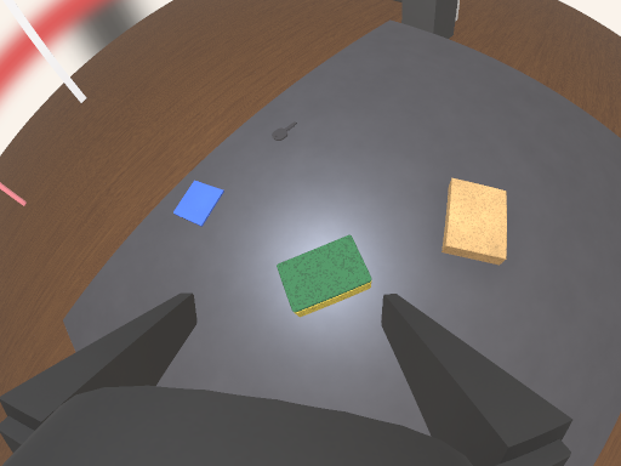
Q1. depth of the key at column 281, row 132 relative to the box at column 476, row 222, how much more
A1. about 147mm

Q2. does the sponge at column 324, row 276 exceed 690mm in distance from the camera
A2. no

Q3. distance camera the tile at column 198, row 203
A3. about 459mm

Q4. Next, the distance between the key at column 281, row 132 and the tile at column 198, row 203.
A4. about 186mm

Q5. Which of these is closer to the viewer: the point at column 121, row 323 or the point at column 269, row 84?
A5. the point at column 121, row 323

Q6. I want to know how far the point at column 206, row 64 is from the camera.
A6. about 1827mm

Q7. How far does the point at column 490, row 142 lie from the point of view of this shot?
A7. about 427mm

